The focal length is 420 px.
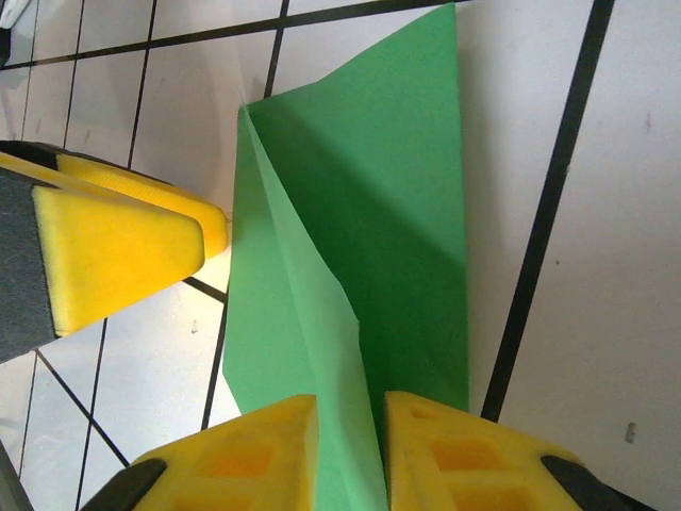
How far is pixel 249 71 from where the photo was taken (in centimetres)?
15.5

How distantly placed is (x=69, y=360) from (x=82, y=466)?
0.062m

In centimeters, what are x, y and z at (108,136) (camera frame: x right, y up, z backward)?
(-12.9, 6.9, -23.2)

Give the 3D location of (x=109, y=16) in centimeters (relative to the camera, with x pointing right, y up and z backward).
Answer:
(-13.3, 14.0, -23.9)

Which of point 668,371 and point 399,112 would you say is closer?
point 668,371

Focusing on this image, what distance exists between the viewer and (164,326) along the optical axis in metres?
0.185

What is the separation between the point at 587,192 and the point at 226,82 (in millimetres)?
136

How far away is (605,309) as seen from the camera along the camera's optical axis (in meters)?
0.081

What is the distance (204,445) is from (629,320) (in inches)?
3.15

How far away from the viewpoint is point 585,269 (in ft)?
0.274

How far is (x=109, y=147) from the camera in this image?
0.757 ft

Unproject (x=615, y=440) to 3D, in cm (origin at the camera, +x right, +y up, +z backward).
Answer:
(5.2, -3.4, -7.9)

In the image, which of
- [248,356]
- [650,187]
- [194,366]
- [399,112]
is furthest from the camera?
[194,366]

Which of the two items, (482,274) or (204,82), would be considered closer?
(482,274)

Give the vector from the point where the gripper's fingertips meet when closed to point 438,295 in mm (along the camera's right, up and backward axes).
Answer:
(22, 26, -8)

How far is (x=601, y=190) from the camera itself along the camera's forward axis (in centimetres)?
8.2

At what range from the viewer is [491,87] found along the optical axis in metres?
0.097

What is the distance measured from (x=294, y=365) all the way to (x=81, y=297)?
63 mm

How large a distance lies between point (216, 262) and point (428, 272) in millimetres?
92

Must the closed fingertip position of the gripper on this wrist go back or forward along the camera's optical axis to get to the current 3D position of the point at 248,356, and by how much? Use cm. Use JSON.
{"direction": "forward", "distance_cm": 5.4}

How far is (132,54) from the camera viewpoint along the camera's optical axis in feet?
0.713

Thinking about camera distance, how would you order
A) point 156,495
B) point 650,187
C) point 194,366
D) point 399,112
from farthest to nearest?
point 194,366 > point 399,112 > point 650,187 > point 156,495

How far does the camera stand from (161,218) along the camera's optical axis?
0.358ft

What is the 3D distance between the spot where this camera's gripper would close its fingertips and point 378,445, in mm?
17

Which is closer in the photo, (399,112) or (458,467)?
(458,467)

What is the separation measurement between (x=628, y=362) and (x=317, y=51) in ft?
0.389

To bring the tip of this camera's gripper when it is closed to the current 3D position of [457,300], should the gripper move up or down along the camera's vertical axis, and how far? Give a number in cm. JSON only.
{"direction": "up", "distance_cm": 2.5}
